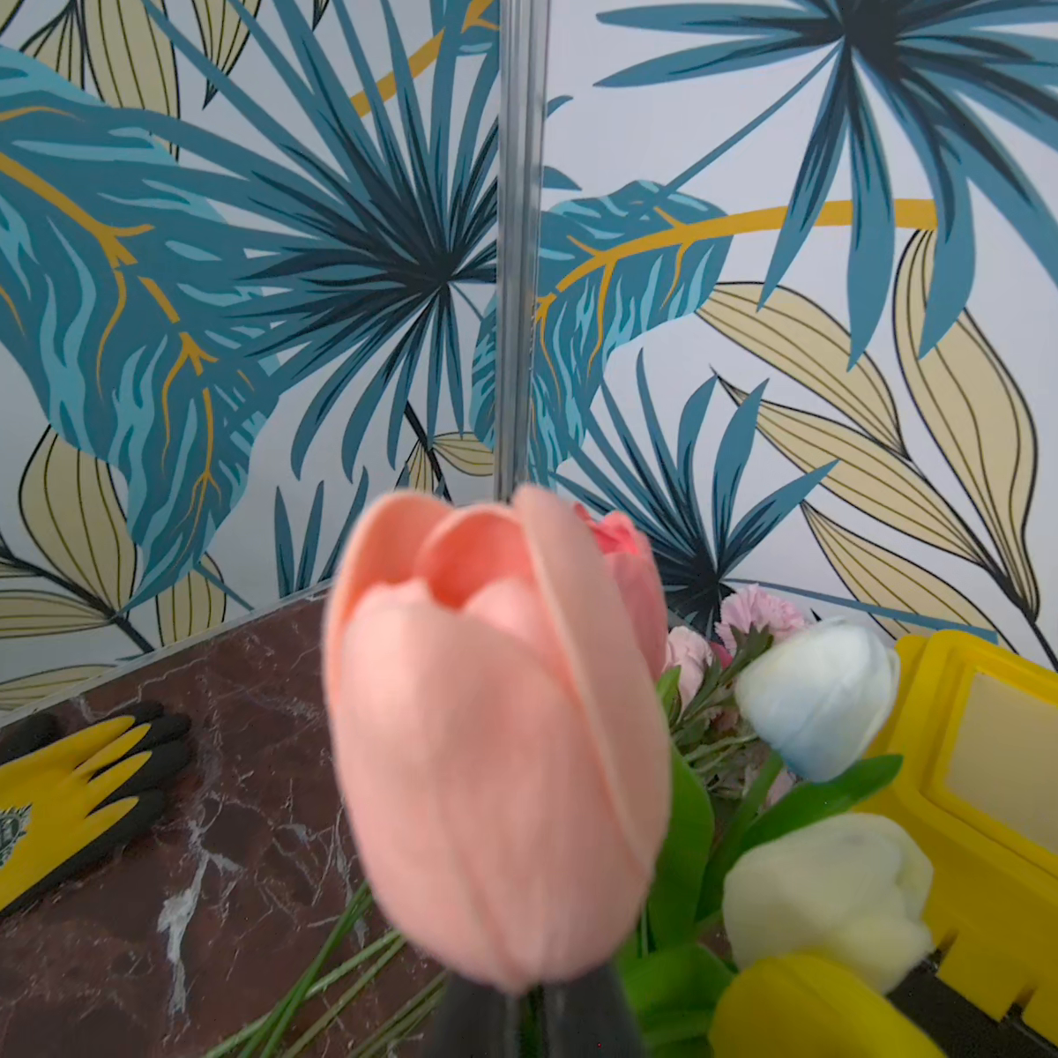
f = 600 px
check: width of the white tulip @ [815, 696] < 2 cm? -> No.
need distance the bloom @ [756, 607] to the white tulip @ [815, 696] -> About 28.3 cm.
